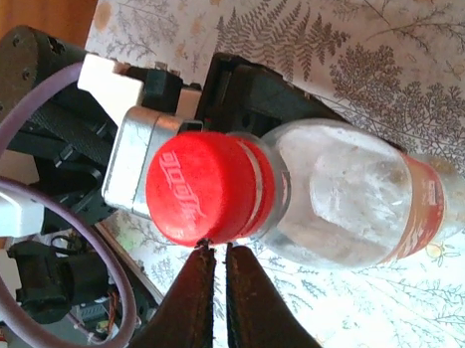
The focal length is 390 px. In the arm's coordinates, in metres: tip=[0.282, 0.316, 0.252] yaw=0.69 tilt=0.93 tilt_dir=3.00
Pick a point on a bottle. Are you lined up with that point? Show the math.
Bottle: at (331, 197)
Spot straight below the gripper: (334, 241)
Gap right in the image ≈ 0.001 m
Gap up in the image ≈ 0.016 m
Image right, in the arm's axes = (cos(yaw), sin(yaw)) = (cos(0.69), sin(0.69)) = (0.771, 0.637)
Image up, in the arm's axes = (-sin(yaw), cos(yaw)) = (-0.637, 0.771)
Move = gap right × image right + gap up × image up = 0.001 × (0.771, 0.637) + 0.016 × (-0.637, 0.771) = (-0.009, 0.013) m
Target = tip + move = (0.282, 0.316) + (-0.009, 0.013) = (0.273, 0.329) m
Length of the move = √((-0.009)² + 0.013²) = 0.016 m
Lined up (within 0.02 m)? 0.016 < 0.02, so yes
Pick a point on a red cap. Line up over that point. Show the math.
Red cap: at (208, 179)
Spot straight below the gripper: (334, 241)
Gap right in the image ≈ 0.003 m
Gap up in the image ≈ 0.021 m
Image right, in the arm's axes = (cos(yaw), sin(yaw)) = (cos(0.69), sin(0.69)) = (0.771, 0.637)
Image up, in the arm's axes = (-sin(yaw), cos(yaw)) = (-0.637, 0.771)
Move = gap right × image right + gap up × image up = 0.003 × (0.771, 0.637) + 0.021 × (-0.637, 0.771) = (-0.011, 0.018) m
Target = tip + move = (0.282, 0.316) + (-0.011, 0.018) = (0.271, 0.334) m
Length of the move = √((-0.011)² + 0.018²) = 0.021 m
Lined up before moving (within 0.02 m)? 0.021 ≥ 0.02, so no
